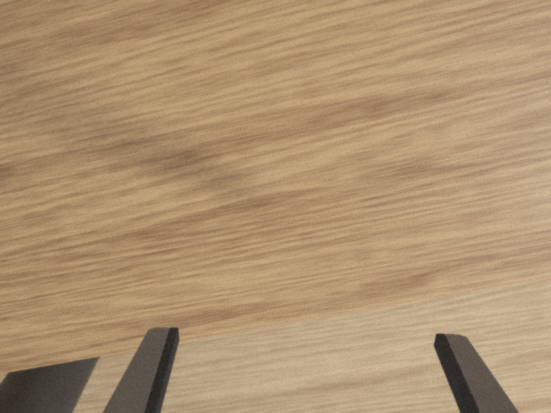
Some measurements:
distance camera point x=277, y=163
In inches, please. 6.4 inches
distance camera point x=294, y=45
In inches, please. 5.8 inches
distance camera point x=489, y=305
In inches, please. 37.9 inches
distance camera point x=448, y=9
In inches, please. 5.5 inches
distance camera point x=354, y=101
In inches, please. 6.0 inches
distance camera point x=136, y=121
In inches, please. 6.2 inches
What depth would a depth sensor at the camera report for point x=181, y=373 (inches)? 42.1 inches
distance point x=448, y=9 and point x=489, y=305
In inches, please. 36.8 inches
